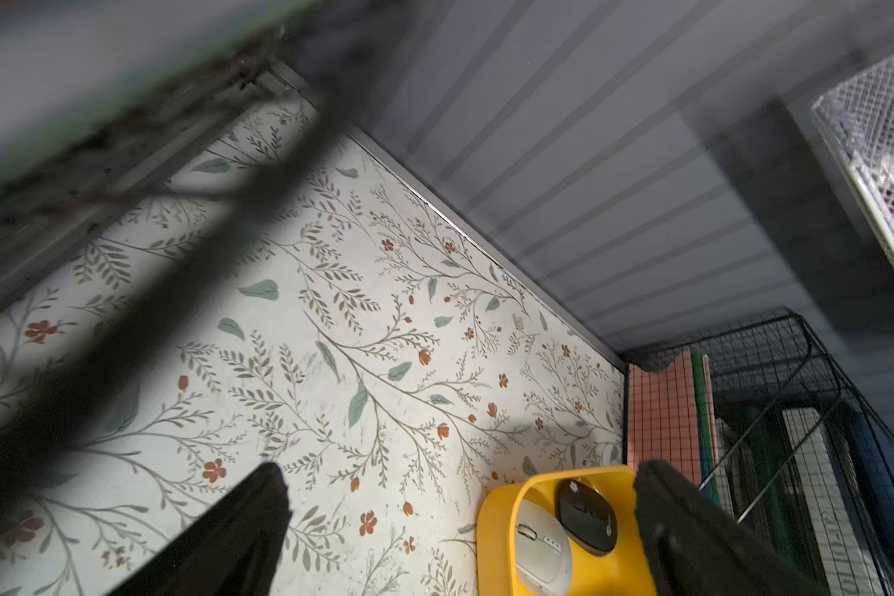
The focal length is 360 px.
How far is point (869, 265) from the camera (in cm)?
41.8
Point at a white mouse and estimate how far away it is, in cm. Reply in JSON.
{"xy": [543, 544], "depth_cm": 35.6}
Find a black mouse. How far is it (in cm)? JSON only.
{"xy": [586, 514], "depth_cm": 42.4}
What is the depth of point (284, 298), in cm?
33.4
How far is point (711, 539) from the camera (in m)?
0.07
